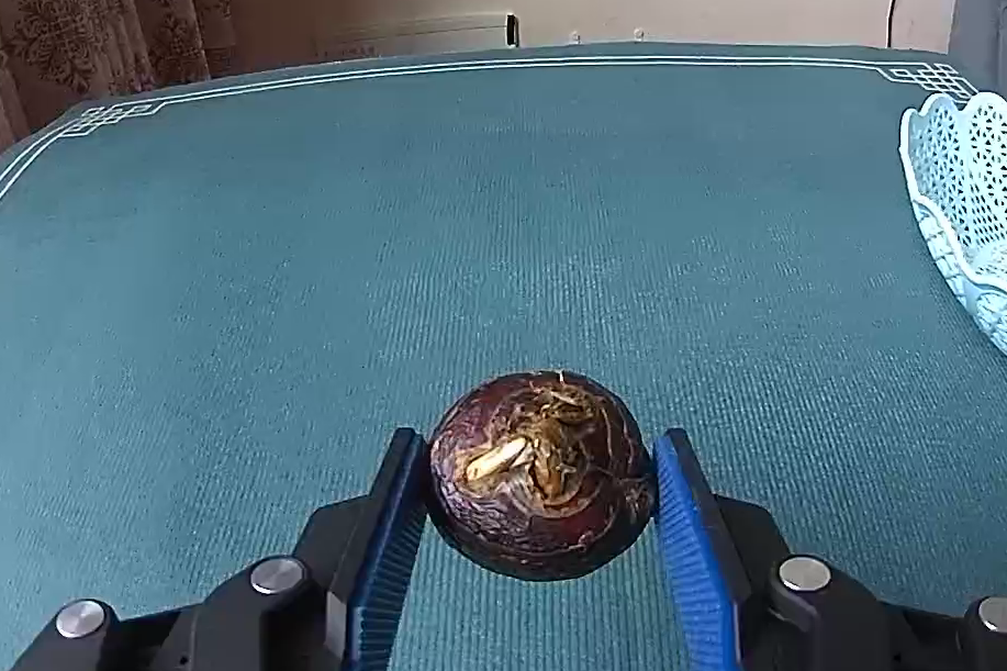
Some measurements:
Input: width of the dark brown fruit in centimeters? Leave out the unit.
Output: 4.0
Input: How far away does the dark brown fruit sit from the point where this was shot in centimeters? Leave out the unit.
Output: 10.6
